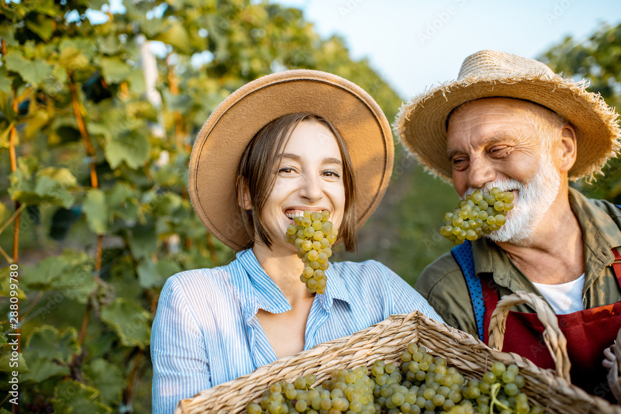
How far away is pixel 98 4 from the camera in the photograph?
2.35 m

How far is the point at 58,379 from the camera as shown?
7.26 feet

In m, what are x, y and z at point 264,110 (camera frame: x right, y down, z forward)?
(-0.22, -0.46, 2.02)

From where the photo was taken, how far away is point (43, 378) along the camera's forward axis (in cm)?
207

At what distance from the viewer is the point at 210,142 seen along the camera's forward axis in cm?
203

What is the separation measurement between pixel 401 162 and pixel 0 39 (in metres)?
14.6

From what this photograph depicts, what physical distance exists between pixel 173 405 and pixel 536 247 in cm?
189

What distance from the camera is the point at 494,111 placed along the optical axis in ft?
6.95

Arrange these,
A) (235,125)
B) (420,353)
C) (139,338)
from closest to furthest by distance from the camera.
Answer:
(420,353)
(235,125)
(139,338)

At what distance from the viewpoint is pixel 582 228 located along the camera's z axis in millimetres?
2219

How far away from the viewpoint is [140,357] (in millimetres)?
2883

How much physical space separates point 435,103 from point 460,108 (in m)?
0.13

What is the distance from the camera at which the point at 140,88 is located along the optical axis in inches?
106

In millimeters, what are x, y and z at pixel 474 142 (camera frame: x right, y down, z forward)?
(824, -324, 2113)

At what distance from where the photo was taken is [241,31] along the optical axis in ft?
14.6

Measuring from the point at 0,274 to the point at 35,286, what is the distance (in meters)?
0.19

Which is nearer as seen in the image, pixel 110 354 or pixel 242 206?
pixel 242 206

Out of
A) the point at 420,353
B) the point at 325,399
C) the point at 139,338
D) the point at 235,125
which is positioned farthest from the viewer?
the point at 139,338

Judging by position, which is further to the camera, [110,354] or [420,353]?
[110,354]

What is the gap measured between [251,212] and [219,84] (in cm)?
287

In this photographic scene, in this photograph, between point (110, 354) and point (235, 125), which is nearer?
point (235, 125)

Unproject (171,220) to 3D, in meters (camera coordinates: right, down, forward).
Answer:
(-0.97, 0.09, 2.93)

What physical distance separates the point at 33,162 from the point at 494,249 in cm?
252
